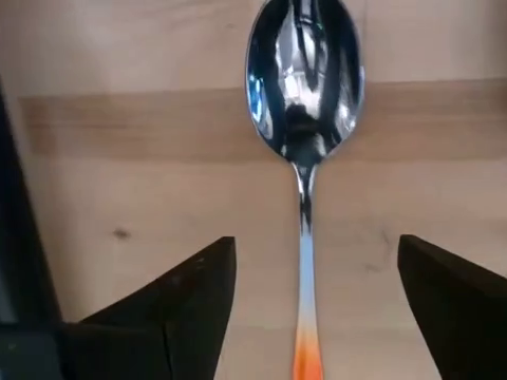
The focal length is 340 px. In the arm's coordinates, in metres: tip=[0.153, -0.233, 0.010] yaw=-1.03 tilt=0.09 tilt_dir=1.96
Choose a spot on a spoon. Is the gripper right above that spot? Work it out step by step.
Spoon: pixel (304, 117)
Spot straight below the gripper: (315, 219)
Error right in the image ≈ -0.005 m
Error up in the image ≈ 0.040 m
Image right, in the arm's axes = (cos(yaw), sin(yaw)) = (cos(-1.03), sin(-1.03)) = (0.515, -0.857)
Image up, in the arm's axes = (-sin(yaw), cos(yaw)) = (0.857, 0.515)
Move = error right × image right + error up × image up = -0.005 × (0.515, -0.857) + 0.040 × (0.857, 0.515) = (0.032, 0.025) m
New position = tip + move = (0.153, -0.233) + (0.032, 0.025) = (0.185, -0.208) m
Length of the move = √(0.032² + 0.025²) = 0.041 m
Lined up (within 0.02 m)? 0.041 ≥ 0.02, so no
